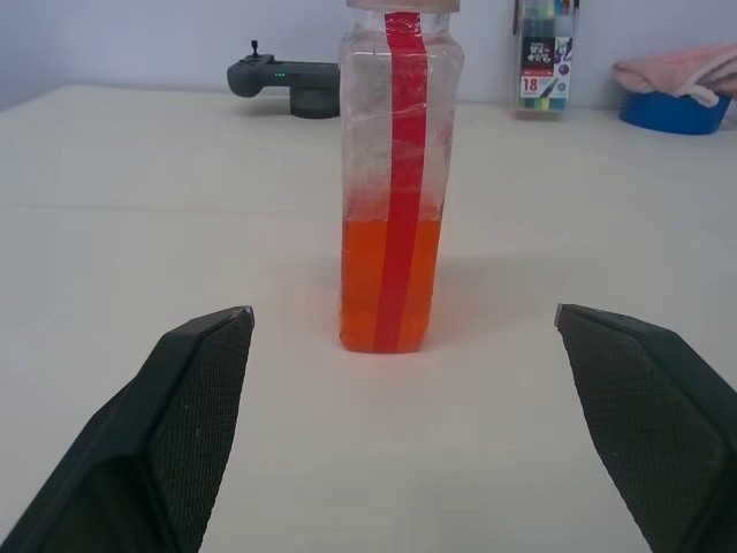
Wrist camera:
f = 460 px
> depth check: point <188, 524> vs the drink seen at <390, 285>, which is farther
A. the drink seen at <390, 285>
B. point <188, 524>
A
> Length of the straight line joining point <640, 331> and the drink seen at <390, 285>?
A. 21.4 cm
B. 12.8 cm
B
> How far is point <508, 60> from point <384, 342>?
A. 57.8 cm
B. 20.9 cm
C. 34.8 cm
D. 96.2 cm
A
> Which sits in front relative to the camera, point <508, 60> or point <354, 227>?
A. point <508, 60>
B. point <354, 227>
B
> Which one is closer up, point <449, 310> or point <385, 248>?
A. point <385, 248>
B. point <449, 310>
A
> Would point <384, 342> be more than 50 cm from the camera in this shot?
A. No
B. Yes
A
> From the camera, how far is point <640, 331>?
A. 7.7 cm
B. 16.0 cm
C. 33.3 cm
A
